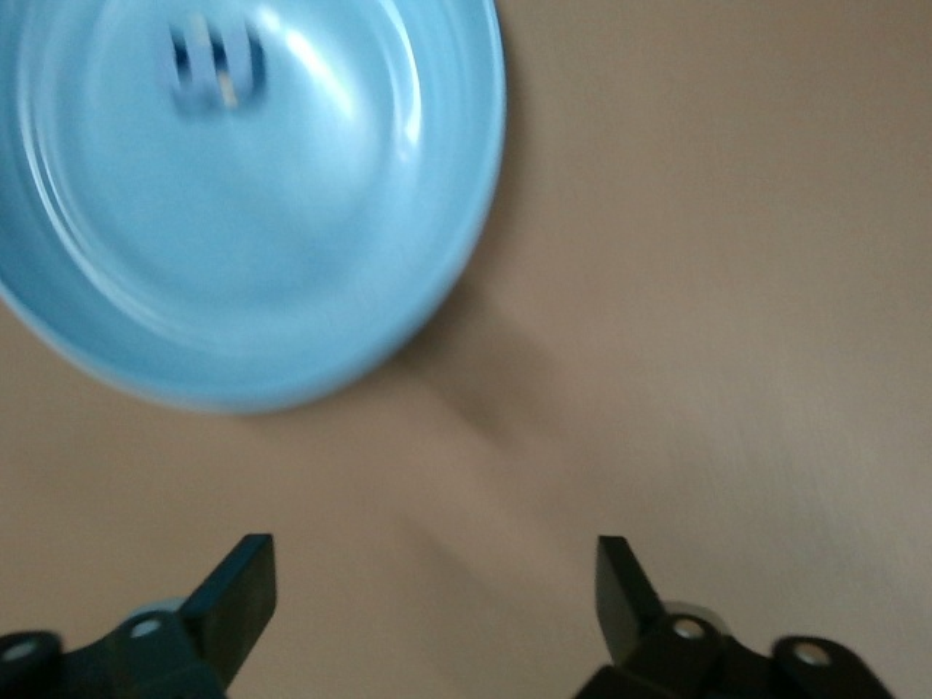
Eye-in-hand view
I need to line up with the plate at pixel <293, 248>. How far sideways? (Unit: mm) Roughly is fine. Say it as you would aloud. left by fifty-four millimetres
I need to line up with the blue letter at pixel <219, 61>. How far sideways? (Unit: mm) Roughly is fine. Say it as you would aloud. left by seventy-seven millimetres
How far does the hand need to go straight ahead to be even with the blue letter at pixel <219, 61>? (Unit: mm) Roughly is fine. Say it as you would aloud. forty-four millimetres
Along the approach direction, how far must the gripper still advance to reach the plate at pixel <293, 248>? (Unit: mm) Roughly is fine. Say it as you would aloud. forty-eight millimetres
